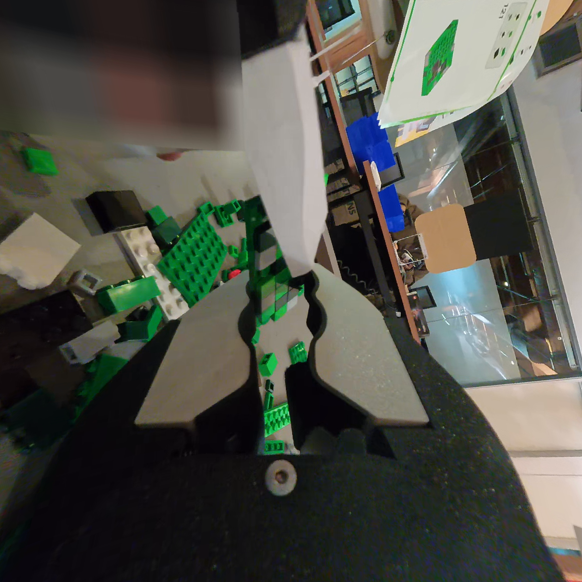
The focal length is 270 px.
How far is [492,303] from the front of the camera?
11.160ft

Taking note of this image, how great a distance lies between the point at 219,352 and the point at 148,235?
8.5 centimetres

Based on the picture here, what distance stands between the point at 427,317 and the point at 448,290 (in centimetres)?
43.8

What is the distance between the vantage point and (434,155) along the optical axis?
11.199ft

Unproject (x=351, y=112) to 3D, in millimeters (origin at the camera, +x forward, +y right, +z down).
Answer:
(2247, 498, -1475)

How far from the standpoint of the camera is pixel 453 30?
0.283 m

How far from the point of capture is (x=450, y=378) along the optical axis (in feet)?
0.242

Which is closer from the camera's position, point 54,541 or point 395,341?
point 54,541

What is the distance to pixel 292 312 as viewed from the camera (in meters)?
0.287

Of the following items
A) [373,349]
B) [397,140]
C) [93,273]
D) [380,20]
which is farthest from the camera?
[397,140]

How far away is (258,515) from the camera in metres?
0.045

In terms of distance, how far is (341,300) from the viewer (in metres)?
0.103

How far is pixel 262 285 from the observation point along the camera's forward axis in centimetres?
10.3

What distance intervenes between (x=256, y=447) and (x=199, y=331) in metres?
0.041

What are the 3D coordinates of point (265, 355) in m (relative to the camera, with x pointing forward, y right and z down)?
(0.211, -0.020, 0.051)

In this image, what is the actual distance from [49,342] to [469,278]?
4.091 m

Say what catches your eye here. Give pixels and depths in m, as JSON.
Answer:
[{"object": "instruction booklet", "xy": [461, 47], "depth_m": 0.300}]

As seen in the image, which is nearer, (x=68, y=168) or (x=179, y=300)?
(x=68, y=168)
